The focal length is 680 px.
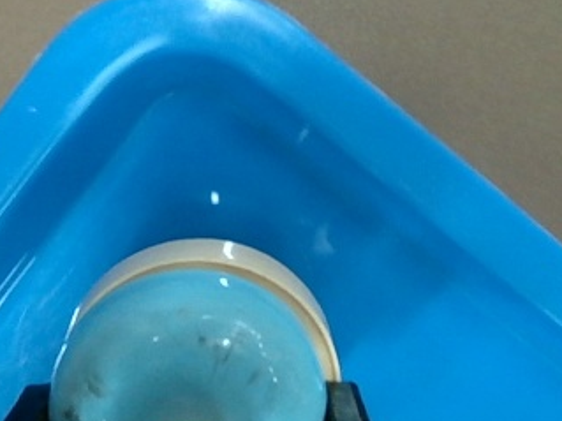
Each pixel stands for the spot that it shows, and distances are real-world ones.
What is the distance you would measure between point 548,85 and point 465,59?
0.90 inches

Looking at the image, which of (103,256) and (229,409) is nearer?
(229,409)

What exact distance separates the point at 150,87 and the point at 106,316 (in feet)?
0.173

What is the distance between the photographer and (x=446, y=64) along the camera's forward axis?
0.172 metres

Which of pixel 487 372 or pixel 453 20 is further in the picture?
pixel 487 372

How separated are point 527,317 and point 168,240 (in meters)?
0.091

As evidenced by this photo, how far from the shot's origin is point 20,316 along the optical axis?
177mm

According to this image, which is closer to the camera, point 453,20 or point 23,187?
point 23,187

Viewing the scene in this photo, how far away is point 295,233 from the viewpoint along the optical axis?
0.177 m

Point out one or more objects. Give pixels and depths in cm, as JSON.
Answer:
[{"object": "bell", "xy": [198, 400], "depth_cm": 12.3}]

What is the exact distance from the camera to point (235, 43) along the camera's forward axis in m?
0.134

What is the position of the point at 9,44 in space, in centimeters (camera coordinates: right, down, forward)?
(-6.7, -4.1, 16.2)

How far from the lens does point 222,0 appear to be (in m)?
0.131

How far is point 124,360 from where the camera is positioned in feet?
0.406

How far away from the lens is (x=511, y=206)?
149 mm

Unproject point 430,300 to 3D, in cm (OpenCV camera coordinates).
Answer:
(3.9, 2.4, 18.6)

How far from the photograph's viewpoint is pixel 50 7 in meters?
0.160

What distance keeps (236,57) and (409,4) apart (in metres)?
0.056
